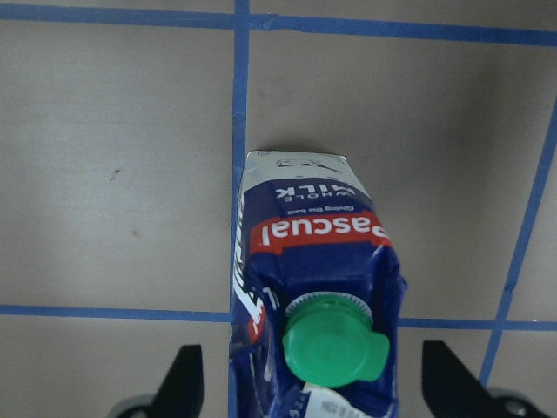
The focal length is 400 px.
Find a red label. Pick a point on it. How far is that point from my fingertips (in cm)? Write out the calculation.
Where the fingertips would meet: pixel (310, 357), depth ≈ 16.0 cm
Red label: pixel (277, 234), depth ≈ 15.0 cm
Forward = object depth - fingertip depth = 15.0 - 16.0 = -1.0 cm
Right of the fingertips ≈ -1.3 cm
Down from the fingertips ≈ -4.9 cm
Distance = √(forward² + right² + down²) = √((-1.0)² + (-1.3)² + (-4.9)²) = 5.2 cm
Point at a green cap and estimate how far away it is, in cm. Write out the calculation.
Position in the image: (333, 350)
Edge pixels: (283, 340), (387, 340)
Span in the image = 387 - 283 = 104 px
Actual span ≈ 3.5 cm
Distance = focal length · actual span / span in the image = 400 · 3.5 / 104 = 13.5 cm
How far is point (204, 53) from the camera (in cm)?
28.1
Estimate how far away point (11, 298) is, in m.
0.347
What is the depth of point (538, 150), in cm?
31.0
